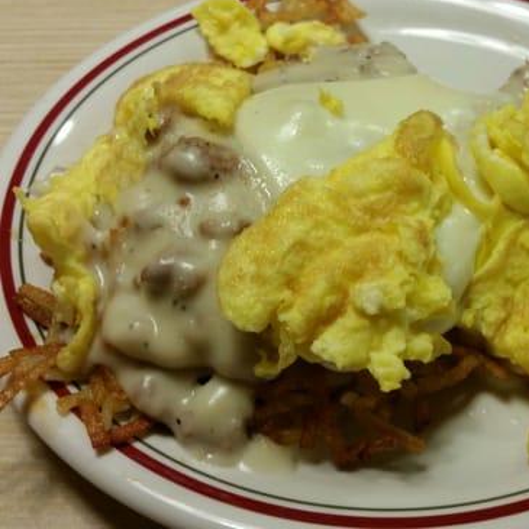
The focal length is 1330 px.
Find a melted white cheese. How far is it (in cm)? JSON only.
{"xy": [361, 126], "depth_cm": 49.5}
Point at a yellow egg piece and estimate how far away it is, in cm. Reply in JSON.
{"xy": [115, 177], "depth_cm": 50.5}
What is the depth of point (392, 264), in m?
0.449
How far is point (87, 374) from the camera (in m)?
0.484
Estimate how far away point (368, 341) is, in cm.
44.9
